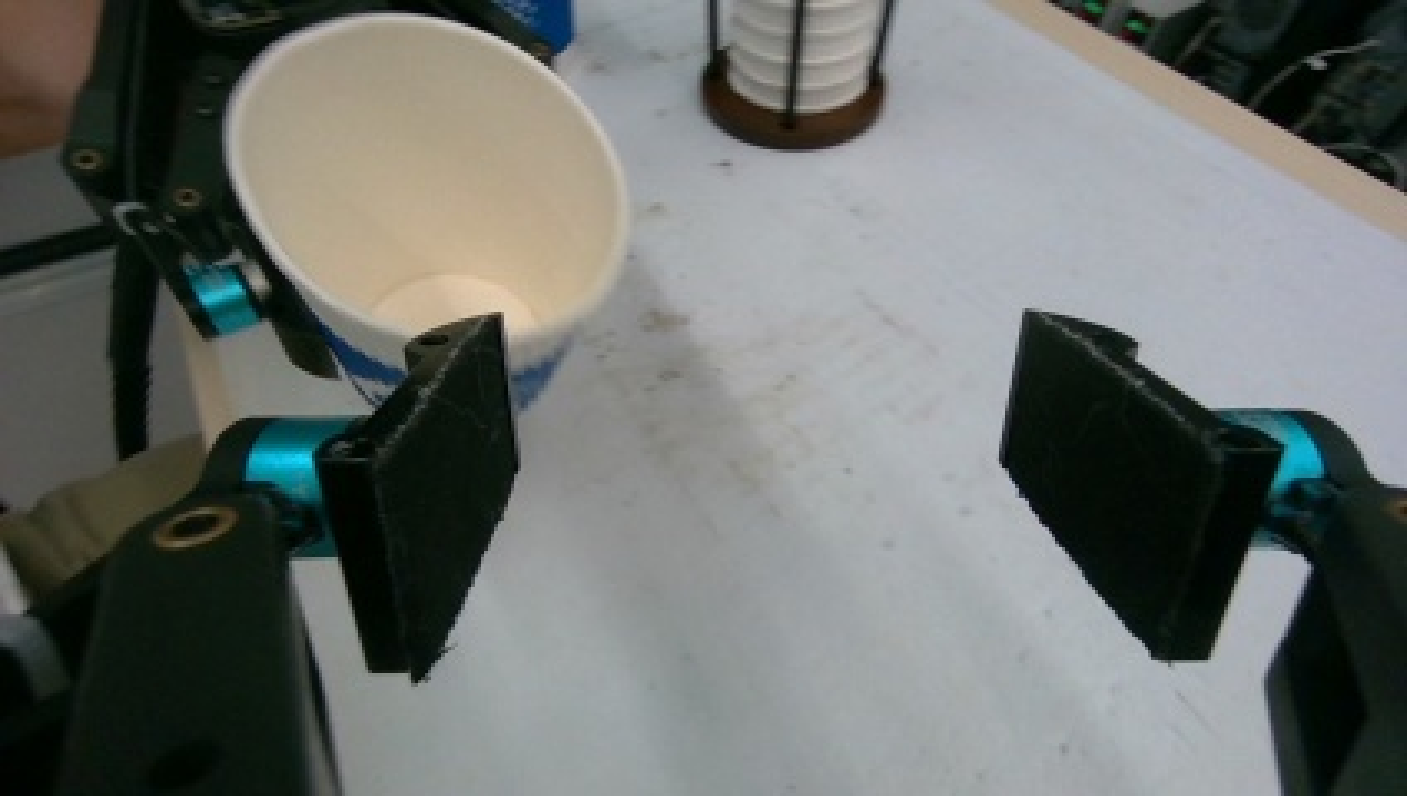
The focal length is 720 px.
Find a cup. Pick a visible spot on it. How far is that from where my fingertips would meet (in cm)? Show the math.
Where the fingertips would meet: pixel (760, 439), depth: about 11.2 cm
Cup: pixel (423, 164), depth: about 16.6 cm
Ahead = object depth - fingertip depth = 16.6 - 11.2 = 5.4 cm
Right of the fingertips: about -7.4 cm
Down from the fingertips: about -6.0 cm
Total distance = sqrt(ahead^2 + right^2 + down^2) = sqrt(5.4^2 + (-7.4)^2 + (-6.0)^2) = 11.0 cm
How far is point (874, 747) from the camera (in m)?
0.217
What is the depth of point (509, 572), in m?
0.252
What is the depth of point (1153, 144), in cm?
39.1
